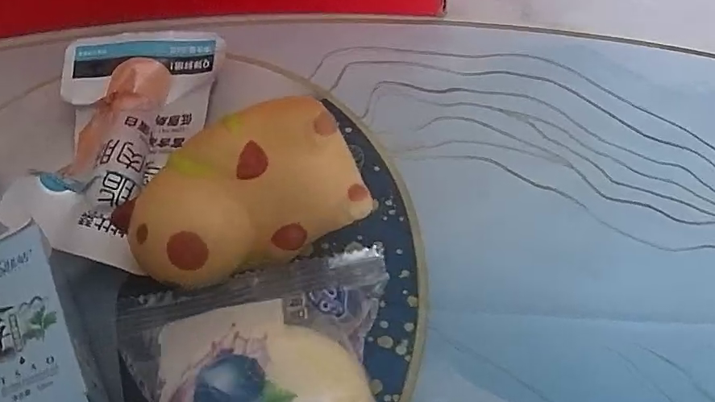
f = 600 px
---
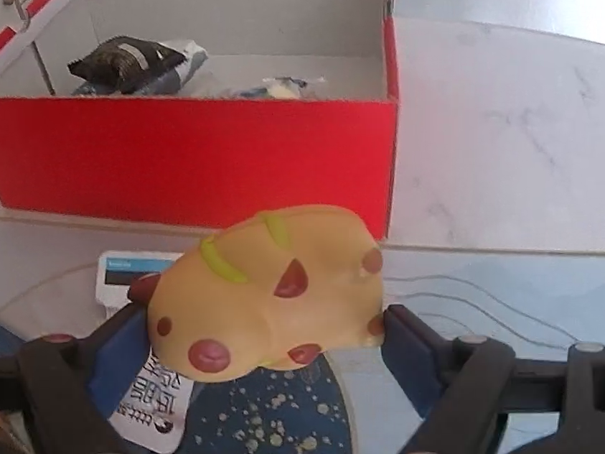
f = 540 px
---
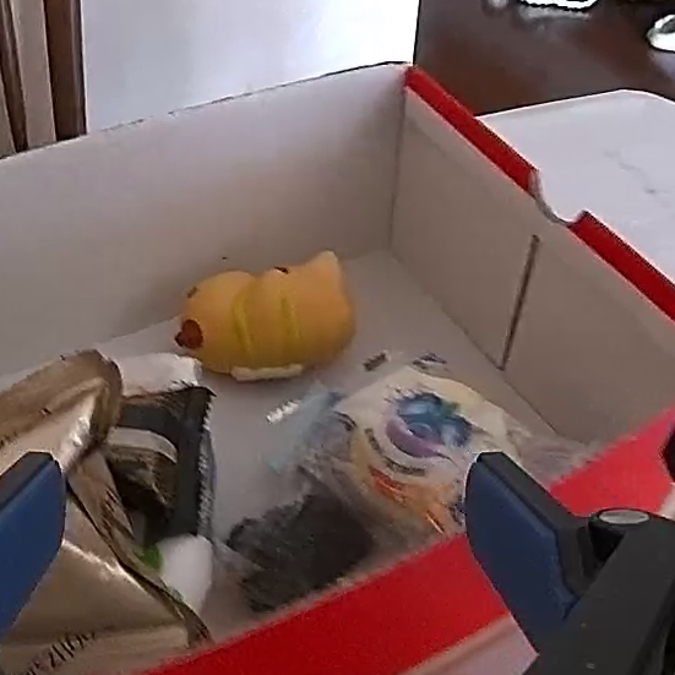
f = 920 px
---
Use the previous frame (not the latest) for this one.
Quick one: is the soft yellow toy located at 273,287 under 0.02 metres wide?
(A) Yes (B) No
B

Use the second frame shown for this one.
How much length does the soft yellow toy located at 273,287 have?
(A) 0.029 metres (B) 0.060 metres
B

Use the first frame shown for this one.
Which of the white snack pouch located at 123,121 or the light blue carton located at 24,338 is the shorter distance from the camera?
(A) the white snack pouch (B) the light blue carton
B

